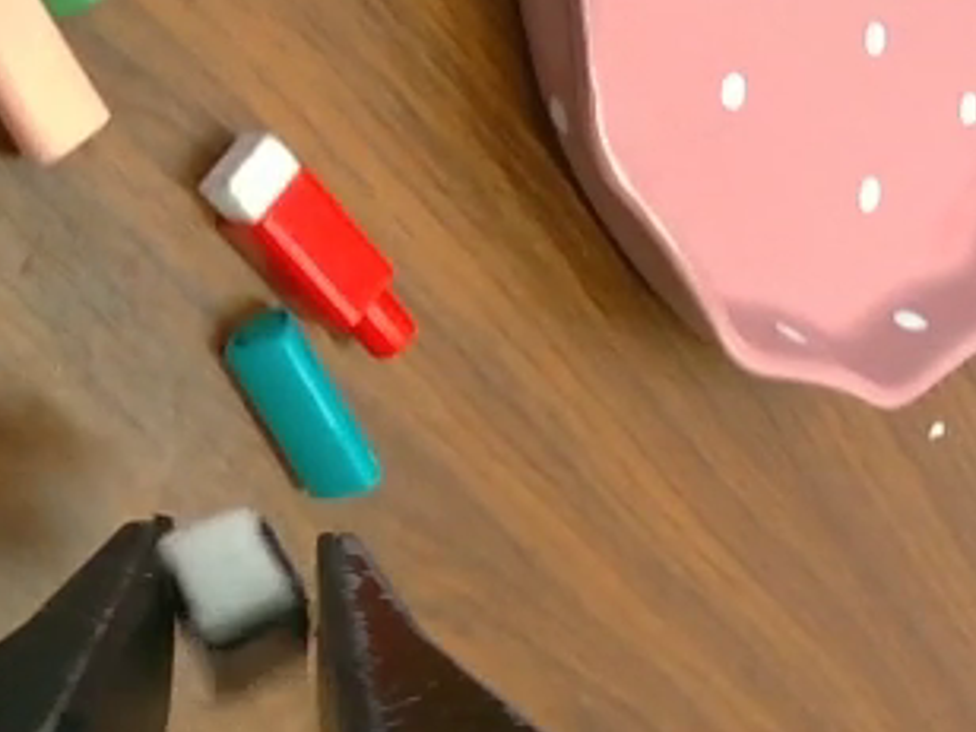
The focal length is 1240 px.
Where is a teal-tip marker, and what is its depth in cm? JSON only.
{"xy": [274, 362], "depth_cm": 18.4}
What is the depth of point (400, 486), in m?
0.21
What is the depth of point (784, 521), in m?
0.27
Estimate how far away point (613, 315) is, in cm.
23.3
